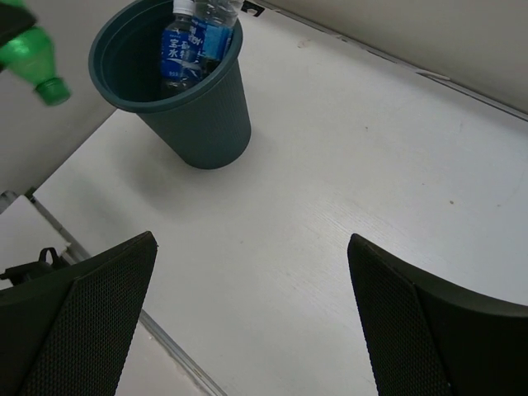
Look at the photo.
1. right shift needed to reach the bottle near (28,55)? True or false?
False.
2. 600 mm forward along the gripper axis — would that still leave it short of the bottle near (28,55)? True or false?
False.
